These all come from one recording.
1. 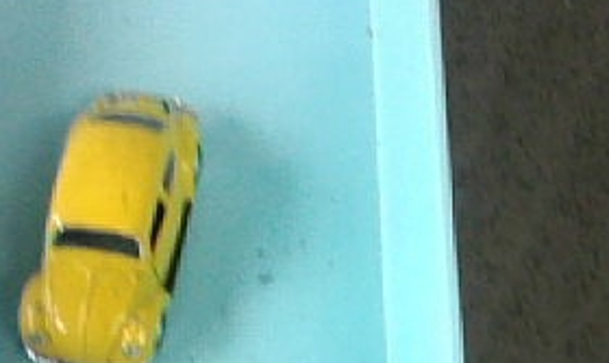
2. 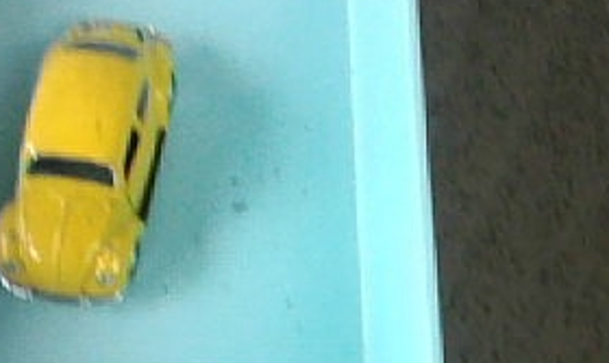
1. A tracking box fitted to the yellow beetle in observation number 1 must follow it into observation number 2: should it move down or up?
up
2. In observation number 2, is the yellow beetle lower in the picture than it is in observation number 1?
no
